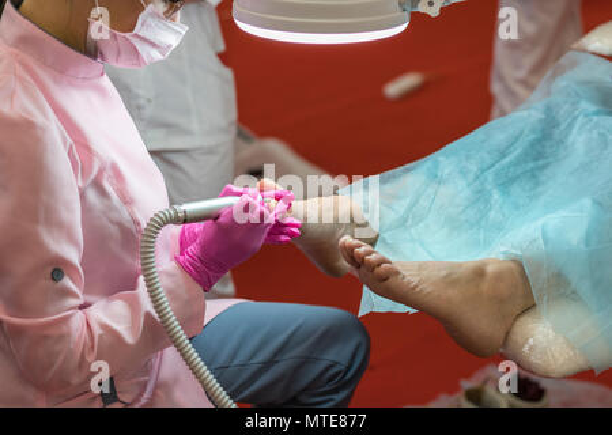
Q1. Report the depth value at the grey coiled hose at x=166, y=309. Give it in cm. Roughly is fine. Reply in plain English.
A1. The camera is separated from the grey coiled hose at x=166, y=309 by 143 cm.

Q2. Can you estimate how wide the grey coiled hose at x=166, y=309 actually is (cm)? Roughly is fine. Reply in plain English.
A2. A grasp on the grey coiled hose at x=166, y=309 requires a jaw opening of about 2 cm.

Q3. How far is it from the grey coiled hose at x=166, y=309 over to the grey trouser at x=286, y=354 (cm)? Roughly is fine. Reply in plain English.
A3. The grey coiled hose at x=166, y=309 and the grey trouser at x=286, y=354 sit about 32 cm from each other.

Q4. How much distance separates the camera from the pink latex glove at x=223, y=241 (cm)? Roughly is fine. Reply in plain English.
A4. The distance between the lens and the pink latex glove at x=223, y=241 is 150 cm.

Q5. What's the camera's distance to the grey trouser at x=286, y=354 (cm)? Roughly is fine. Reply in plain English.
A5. The depth of the grey trouser at x=286, y=354 is 170 cm.

